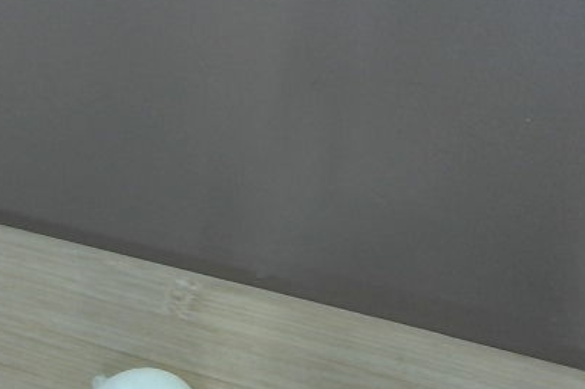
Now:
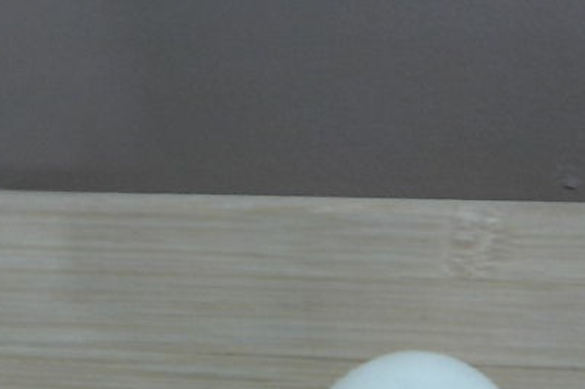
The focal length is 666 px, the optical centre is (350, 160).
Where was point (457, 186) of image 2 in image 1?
[198, 264]
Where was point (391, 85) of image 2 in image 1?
[174, 199]
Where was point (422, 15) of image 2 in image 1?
[198, 162]
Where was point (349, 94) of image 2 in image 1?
[151, 199]
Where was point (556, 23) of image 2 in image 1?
[268, 182]
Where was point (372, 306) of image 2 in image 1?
[124, 321]
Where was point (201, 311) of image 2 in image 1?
[39, 304]
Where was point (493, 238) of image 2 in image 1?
[192, 298]
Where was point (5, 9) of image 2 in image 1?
out of view
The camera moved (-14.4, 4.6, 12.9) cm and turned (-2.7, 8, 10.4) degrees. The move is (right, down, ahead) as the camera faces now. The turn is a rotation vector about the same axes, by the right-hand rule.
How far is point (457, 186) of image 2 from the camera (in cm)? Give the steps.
Same point in image 1: (198, 264)
Lens distortion: small
Without the rotation = (198, 264) rotated by (2.7, -8, -10.4) degrees = (118, 271)
Parallax in x = 118 - 457 = -339 px
Pixels from centre = 118 - 350 = -232 px
Depth = (focal length · move right - pixels from centre · move ahead) / parallax = (666 · (-14.4) - (-232) · 12.9) / (-339) = (-9590.4 - (-2992.8)) / (-339) = -6597.6 / (-339) = 19.5 cm
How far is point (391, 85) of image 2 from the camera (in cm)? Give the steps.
Same point in image 1: (174, 199)
Lens distortion: small
Without the rotation = (174, 199) rotated by (2.7, -8, -10.4) degrees = (79, 210)
Parallax in x = 79 - 391 = -312 px
Pixels from centre = 79 - 350 = -271 px
Depth = (focal length · move right - pixels from centre · move ahead) / parallax = (666 · (-14.4) - (-271) · 12.9) / (-312) = (-9590.4 - (-3495.9)) / (-312) = -6094.5 / (-312) = 19.5 cm
